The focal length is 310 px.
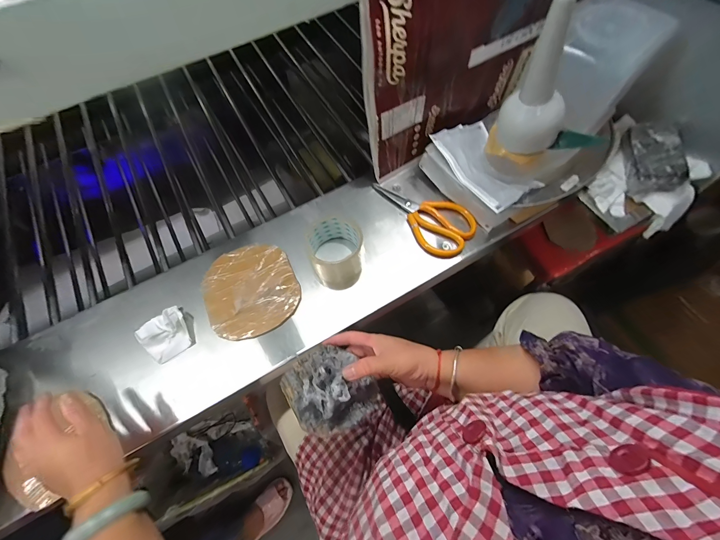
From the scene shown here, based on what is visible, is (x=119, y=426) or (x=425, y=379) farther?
(x=119, y=426)

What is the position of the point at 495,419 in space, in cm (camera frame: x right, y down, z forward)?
(13.0, 14.4, 29.6)

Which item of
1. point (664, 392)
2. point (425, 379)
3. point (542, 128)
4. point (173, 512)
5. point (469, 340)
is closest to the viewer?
point (664, 392)

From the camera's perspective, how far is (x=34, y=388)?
0.48 metres

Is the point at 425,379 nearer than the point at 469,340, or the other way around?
the point at 425,379

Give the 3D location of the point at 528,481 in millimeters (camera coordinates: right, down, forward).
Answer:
(127, 159, 231)

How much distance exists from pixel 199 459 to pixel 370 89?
35.70 inches

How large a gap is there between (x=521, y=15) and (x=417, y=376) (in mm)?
553

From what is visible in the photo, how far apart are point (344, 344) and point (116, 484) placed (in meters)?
0.28

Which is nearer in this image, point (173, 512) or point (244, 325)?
point (244, 325)

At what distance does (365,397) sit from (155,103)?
97.0cm

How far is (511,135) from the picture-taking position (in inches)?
18.78

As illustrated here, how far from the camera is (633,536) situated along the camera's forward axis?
0.611 ft

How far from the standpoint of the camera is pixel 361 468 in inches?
17.91

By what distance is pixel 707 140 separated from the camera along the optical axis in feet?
2.14

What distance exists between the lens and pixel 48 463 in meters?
0.31

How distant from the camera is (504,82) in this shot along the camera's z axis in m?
0.56

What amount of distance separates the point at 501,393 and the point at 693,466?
0.490ft

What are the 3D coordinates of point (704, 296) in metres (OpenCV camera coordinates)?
(0.915, 0.070, 0.817)

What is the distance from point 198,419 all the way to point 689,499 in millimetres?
910

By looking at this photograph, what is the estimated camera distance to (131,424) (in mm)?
494

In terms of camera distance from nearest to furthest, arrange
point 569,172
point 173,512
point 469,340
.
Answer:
point 569,172 < point 173,512 < point 469,340

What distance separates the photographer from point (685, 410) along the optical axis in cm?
23.3
